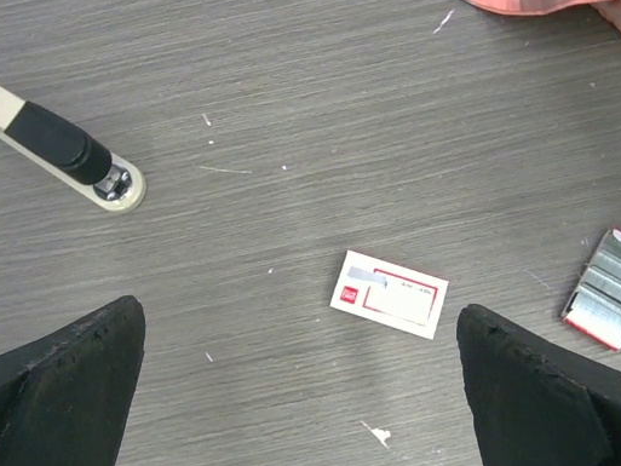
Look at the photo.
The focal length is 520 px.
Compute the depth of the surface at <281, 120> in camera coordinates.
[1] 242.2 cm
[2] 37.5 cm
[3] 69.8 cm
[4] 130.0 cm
[2] 37.5 cm
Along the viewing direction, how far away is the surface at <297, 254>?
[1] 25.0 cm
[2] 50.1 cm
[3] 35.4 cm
[3] 35.4 cm
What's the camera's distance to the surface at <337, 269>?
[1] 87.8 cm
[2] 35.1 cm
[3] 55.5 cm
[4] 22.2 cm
[2] 35.1 cm
